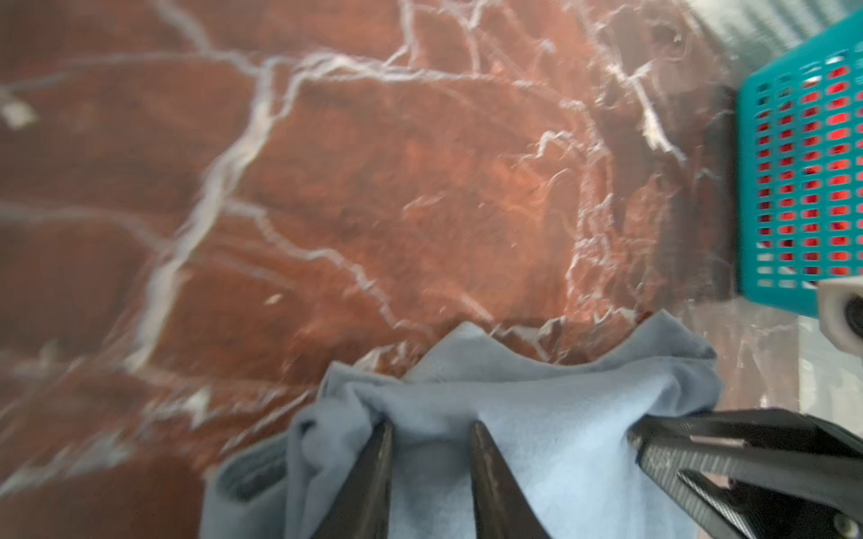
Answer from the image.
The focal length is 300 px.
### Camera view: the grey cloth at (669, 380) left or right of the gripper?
right

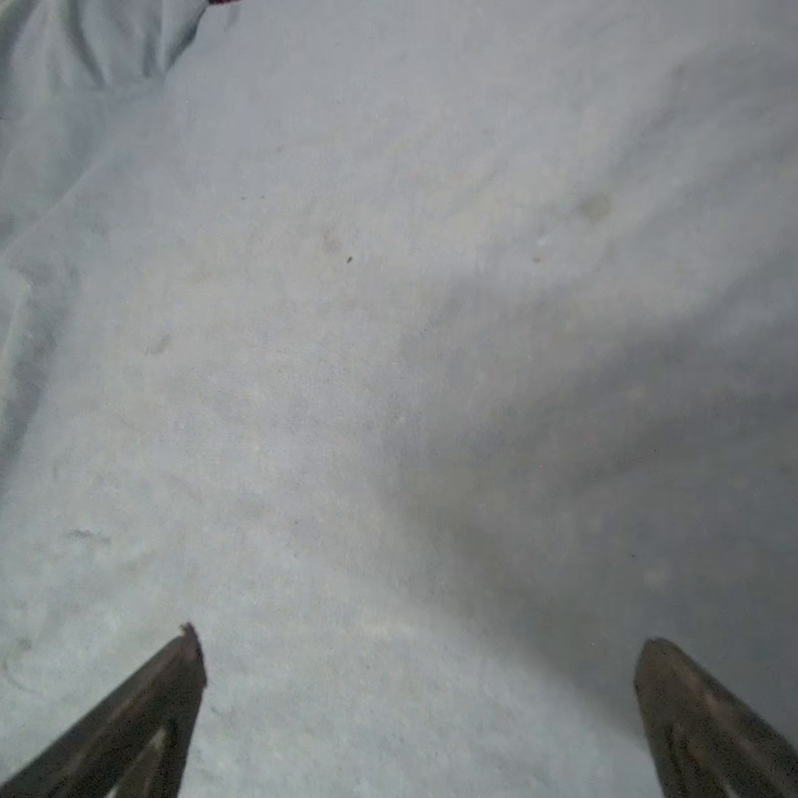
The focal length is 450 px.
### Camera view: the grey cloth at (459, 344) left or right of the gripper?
right

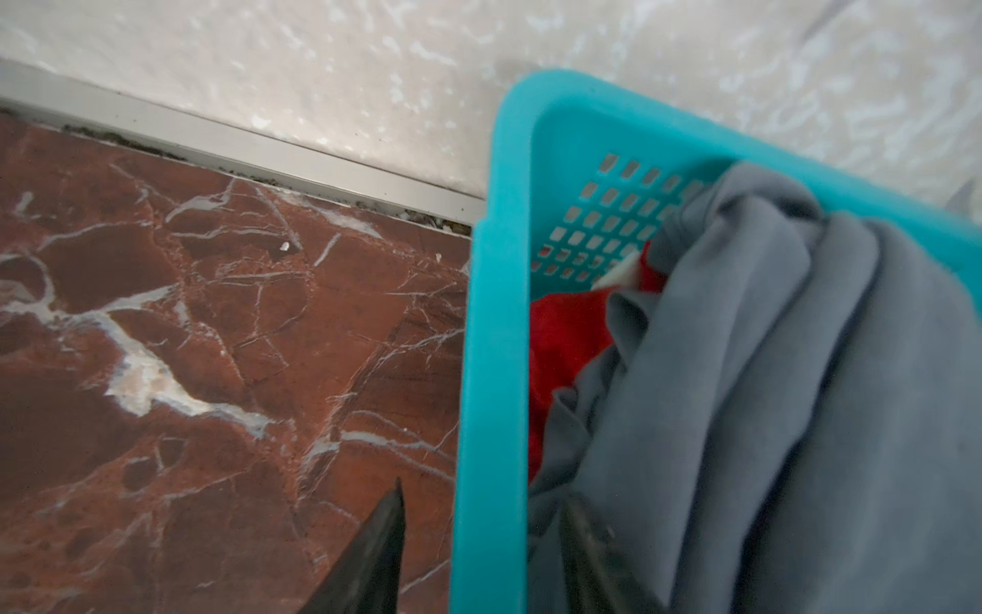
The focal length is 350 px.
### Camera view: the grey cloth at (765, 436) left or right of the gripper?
right

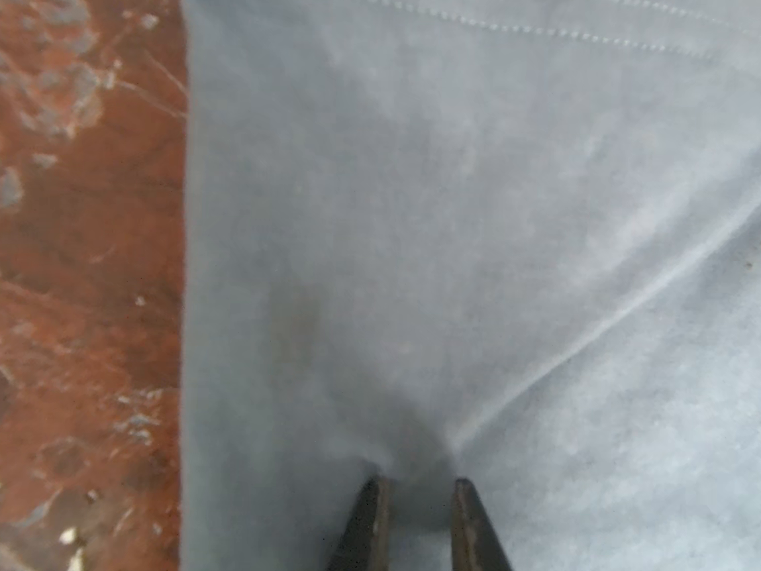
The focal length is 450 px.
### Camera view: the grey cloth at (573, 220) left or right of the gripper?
right

